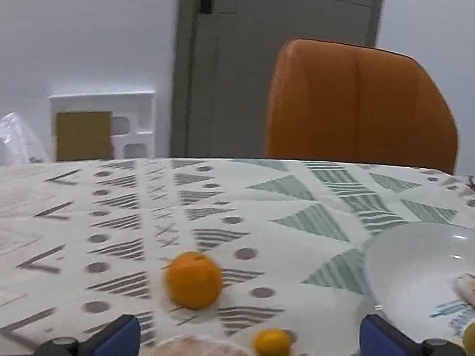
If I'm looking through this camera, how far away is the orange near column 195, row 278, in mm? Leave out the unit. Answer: 278
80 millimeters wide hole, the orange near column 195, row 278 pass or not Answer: Yes
